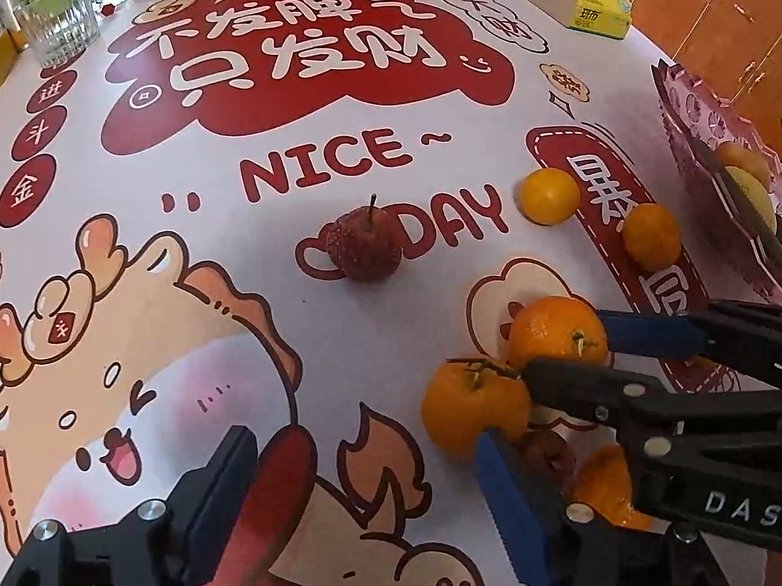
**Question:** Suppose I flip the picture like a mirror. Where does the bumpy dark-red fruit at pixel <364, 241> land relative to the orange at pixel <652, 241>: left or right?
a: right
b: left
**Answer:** a

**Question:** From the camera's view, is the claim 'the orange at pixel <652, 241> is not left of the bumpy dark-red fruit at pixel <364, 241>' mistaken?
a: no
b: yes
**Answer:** a

